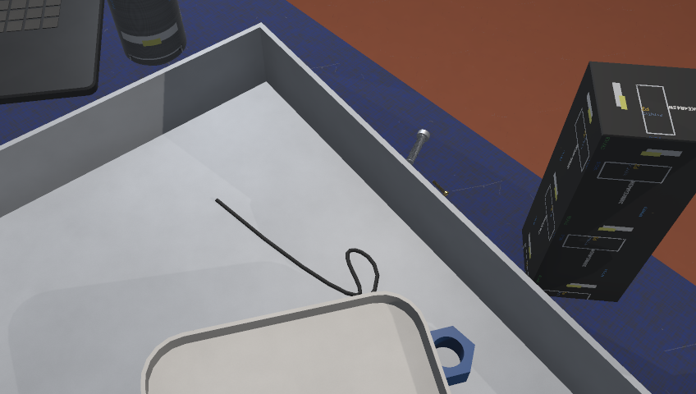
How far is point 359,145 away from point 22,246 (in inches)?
12.06

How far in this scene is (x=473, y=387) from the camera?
52.2 centimetres

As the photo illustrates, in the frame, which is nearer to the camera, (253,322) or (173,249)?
(253,322)

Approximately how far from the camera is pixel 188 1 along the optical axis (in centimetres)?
79.2

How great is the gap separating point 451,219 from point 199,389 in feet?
0.747

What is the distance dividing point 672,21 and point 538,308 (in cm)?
191.8

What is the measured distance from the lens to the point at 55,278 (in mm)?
572

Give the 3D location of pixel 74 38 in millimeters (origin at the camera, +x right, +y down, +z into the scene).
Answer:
(-295, -170, 734)

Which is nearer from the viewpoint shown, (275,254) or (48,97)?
(275,254)

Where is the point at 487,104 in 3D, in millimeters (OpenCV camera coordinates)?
(387, -255, 1880)

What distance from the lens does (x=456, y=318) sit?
55.5 cm

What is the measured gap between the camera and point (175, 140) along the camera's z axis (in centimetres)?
66.3

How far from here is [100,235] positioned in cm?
59.8

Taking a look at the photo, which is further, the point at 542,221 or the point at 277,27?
the point at 277,27

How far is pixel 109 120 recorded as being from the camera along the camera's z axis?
2.010 ft

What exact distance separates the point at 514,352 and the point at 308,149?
10.54 inches

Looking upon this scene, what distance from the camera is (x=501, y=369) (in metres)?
0.530
